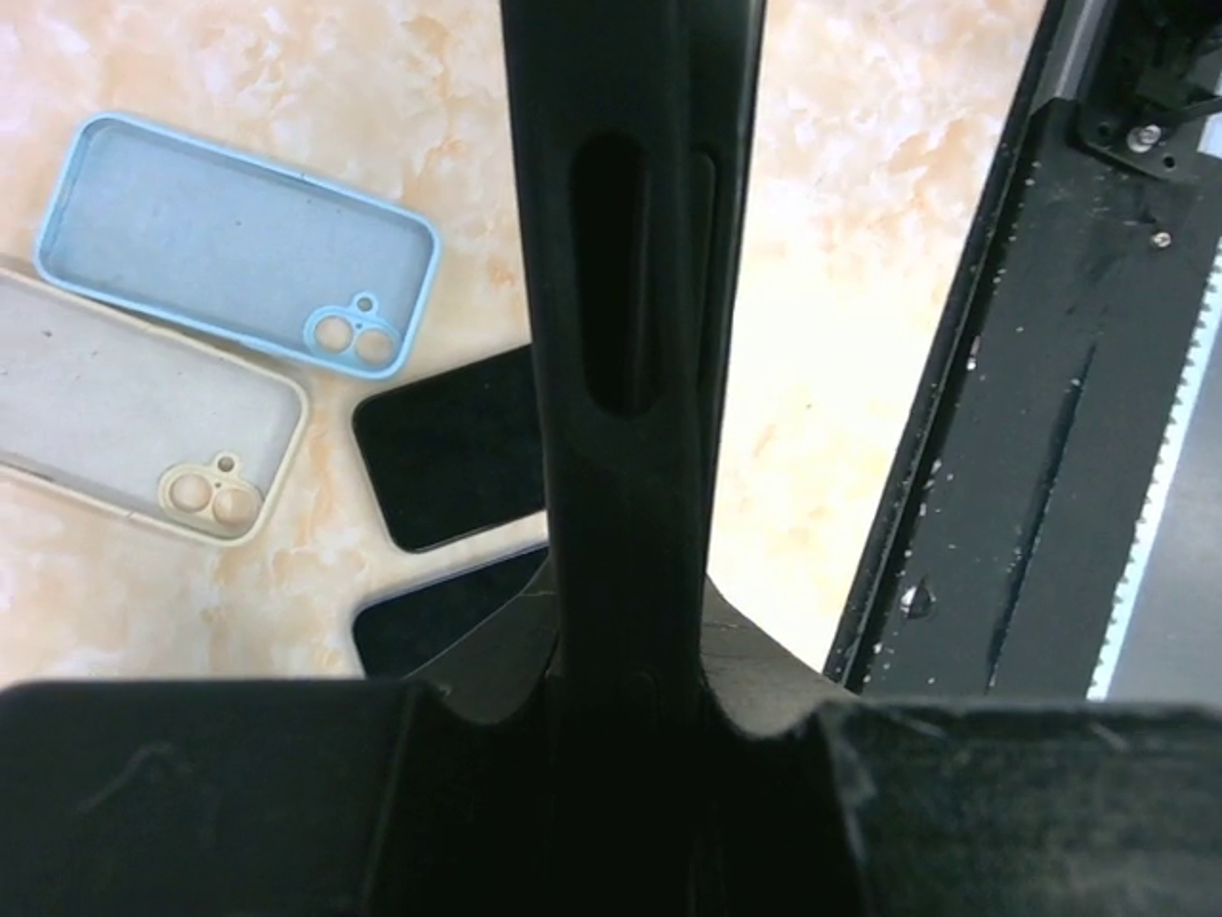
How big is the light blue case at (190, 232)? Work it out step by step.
Real span: about 15.4 cm
Edges: (55, 189), (422, 308)
Span in the image = sqrt((422 - 55)^2 + (308 - 189)^2) = 386 px
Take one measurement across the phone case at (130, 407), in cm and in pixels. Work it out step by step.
Real span: about 7.6 cm
Edges: (96, 503), (159, 329)
Span in the image = sqrt((159 - 96)^2 + (503 - 329)^2) = 185 px
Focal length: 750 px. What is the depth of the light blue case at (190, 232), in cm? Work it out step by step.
Depth = focal length * real span / span in the image = 750 * 15.4 / 386 = 29.9 cm
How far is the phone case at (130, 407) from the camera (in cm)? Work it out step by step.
Depth = focal length * real span / span in the image = 750 * 7.6 / 185 = 30.8 cm
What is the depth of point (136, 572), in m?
0.307
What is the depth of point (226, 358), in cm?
31.1
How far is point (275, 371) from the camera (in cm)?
31.8
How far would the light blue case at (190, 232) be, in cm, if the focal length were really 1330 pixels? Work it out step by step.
Depth = focal length * real span / span in the image = 1330 * 15.4 / 386 = 53.1 cm
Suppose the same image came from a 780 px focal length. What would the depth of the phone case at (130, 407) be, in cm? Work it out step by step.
Depth = focal length * real span / span in the image = 780 * 7.6 / 185 = 32.0 cm
